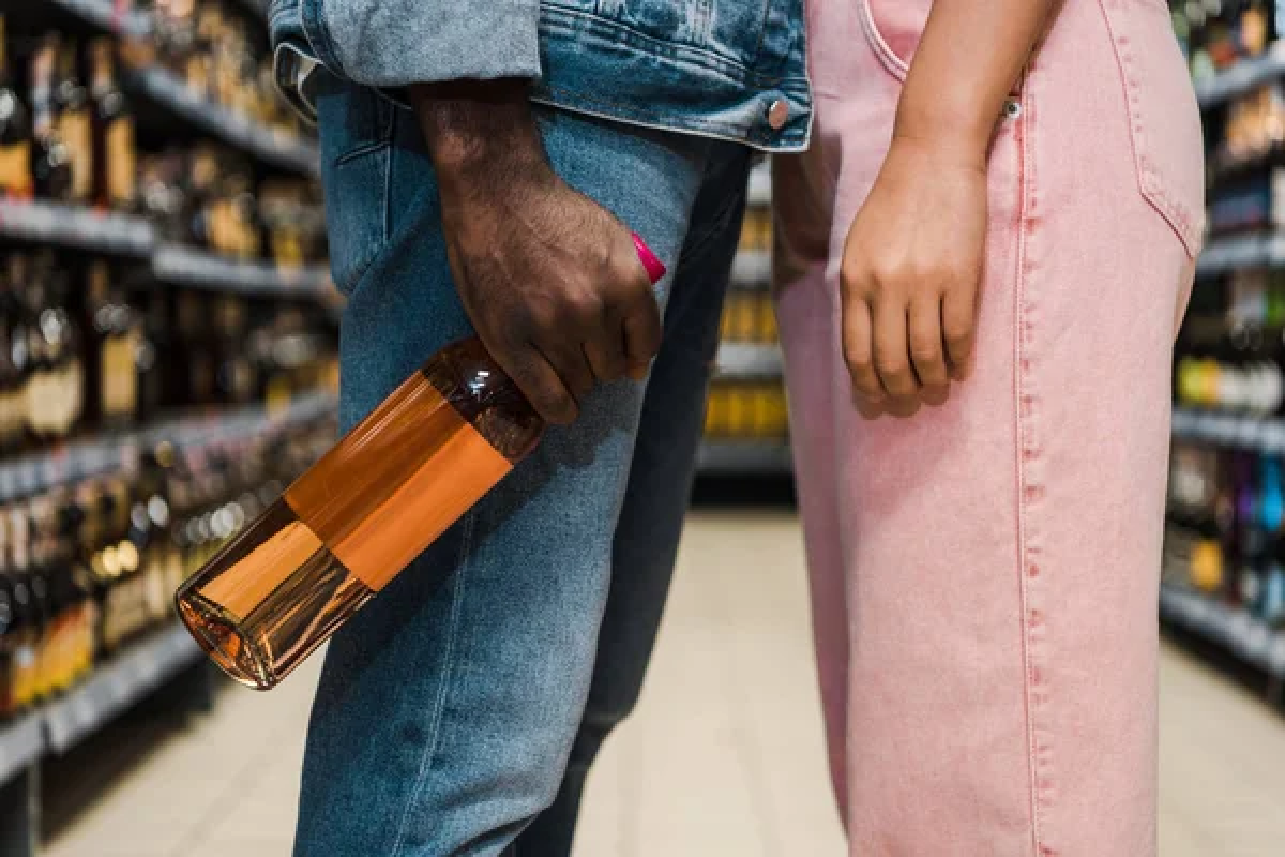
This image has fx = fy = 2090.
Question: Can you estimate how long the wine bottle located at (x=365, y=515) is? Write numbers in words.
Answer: Twenty-nine centimetres.

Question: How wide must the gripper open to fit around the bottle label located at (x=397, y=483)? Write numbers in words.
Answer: Nine centimetres.

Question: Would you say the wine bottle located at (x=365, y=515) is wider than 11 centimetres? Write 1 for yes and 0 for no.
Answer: 0

